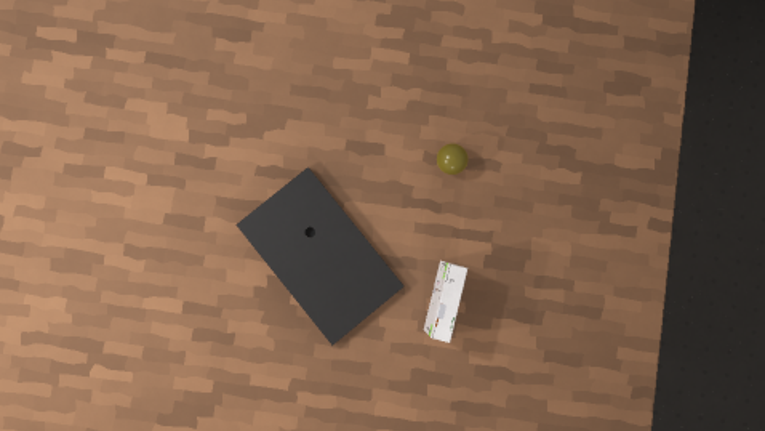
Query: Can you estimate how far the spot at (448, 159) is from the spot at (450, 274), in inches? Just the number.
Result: 5.4
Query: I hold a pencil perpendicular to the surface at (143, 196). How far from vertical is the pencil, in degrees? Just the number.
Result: 0
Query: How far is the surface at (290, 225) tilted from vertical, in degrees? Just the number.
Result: 90
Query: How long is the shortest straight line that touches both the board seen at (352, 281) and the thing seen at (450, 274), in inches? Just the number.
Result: 1.5
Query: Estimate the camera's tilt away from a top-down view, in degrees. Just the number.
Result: 5
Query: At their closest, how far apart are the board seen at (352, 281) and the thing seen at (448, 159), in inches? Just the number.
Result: 4.8
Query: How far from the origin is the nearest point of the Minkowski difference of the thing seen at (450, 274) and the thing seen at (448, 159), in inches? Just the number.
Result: 4.1
